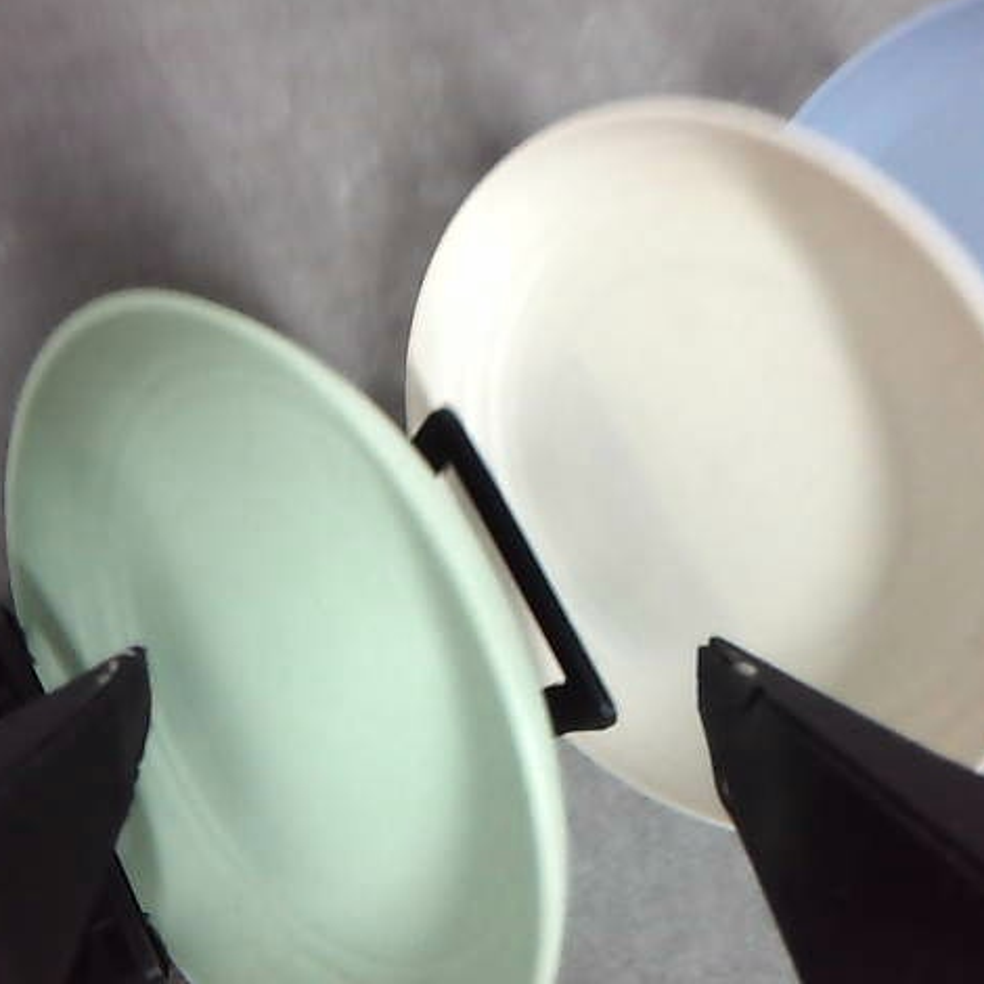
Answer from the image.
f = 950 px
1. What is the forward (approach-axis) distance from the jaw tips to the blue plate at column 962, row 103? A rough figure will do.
approx. 0.21 m
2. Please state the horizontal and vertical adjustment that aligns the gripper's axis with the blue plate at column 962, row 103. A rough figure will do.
0.17 m right, then 0.08 m up
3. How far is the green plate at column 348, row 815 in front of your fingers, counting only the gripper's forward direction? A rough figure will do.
approx. 0.07 m
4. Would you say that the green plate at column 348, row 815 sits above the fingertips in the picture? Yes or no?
no
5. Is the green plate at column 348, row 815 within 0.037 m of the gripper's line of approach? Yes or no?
no
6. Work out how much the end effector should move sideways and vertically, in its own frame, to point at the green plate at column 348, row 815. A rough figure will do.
0.02 m left, then 0.08 m down
